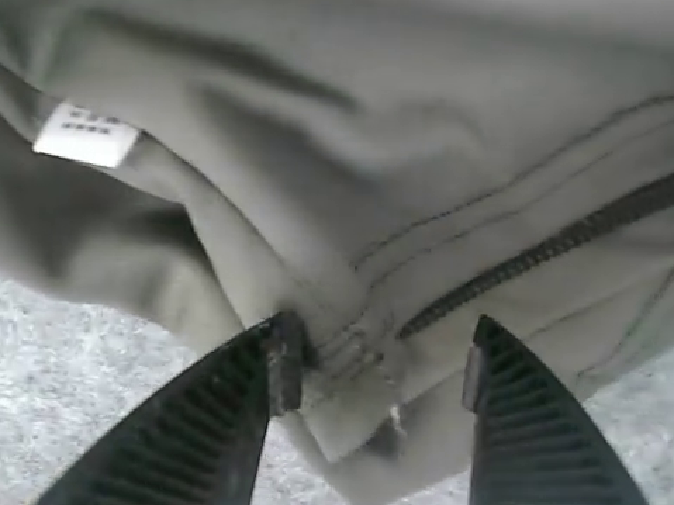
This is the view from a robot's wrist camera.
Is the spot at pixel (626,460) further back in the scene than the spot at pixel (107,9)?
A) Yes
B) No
A)
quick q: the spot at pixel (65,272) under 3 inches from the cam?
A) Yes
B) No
B)
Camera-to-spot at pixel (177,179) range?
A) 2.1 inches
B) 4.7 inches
B)
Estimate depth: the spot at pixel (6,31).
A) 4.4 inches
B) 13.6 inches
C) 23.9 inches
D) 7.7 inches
A)
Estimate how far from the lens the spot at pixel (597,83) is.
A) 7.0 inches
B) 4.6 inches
B)
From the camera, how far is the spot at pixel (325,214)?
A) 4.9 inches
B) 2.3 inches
A)
